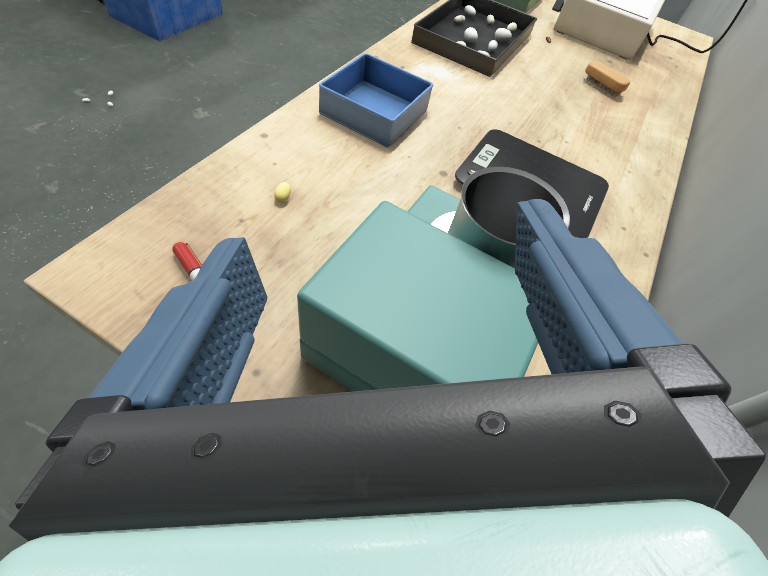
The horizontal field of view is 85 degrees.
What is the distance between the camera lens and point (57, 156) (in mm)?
1788

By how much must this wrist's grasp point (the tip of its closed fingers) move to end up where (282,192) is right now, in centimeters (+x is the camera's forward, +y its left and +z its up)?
(42.2, 13.9, 11.9)

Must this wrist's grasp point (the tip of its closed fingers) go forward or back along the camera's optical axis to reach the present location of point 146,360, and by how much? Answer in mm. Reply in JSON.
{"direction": "back", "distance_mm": 55}

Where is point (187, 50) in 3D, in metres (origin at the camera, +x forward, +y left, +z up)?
(2.371, 1.114, 1.346)

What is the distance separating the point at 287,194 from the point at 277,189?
1.5 cm

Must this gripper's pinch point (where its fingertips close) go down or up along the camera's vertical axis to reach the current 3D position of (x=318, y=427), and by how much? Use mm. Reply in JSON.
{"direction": "down", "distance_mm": 34}

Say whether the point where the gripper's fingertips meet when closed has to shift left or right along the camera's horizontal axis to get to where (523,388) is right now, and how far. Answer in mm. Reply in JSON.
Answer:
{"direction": "right", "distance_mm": 22}

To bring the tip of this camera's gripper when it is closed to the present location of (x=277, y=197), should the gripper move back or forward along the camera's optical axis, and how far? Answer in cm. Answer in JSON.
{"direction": "forward", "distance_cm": 42.2}

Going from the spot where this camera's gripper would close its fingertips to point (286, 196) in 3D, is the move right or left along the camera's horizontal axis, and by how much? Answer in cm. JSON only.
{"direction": "left", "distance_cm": 13.5}

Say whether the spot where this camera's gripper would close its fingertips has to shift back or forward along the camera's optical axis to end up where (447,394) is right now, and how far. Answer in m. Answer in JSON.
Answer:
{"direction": "back", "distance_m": 0.088}

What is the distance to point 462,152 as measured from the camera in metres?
0.71

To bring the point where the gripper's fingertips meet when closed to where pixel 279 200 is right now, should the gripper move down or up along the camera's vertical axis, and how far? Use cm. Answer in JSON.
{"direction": "up", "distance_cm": 10.8}

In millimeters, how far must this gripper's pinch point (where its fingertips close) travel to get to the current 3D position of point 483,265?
268

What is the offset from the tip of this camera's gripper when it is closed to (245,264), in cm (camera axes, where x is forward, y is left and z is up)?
(-0.5, 4.8, -0.4)

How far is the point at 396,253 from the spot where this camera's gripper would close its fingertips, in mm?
245

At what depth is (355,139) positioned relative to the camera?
2.269 ft

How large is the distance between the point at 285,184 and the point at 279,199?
0.03 meters

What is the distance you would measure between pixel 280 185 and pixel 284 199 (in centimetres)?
2.1

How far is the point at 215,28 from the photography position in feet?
8.35

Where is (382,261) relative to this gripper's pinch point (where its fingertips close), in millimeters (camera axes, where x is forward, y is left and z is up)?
(236, 1, 12)
